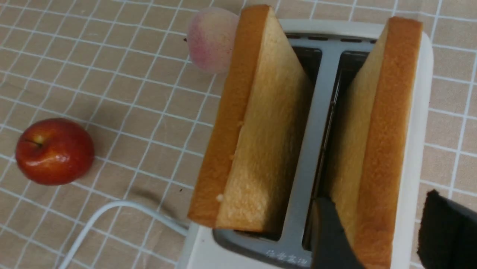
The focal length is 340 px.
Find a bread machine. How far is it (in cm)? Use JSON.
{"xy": [332, 44], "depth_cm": 22.8}
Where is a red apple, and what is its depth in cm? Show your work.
Pixel: (55, 148)
Endpoints: (54, 118), (54, 185)
Apparent size = 185 - 118 = 67 px
Actual size ~ 7.6 cm
Distance = focal length * actual size / apparent size = 340 * 7.6 / 67 = 38.6 cm
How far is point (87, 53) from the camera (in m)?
0.506
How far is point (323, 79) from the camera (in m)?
0.221
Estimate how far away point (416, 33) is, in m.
0.156
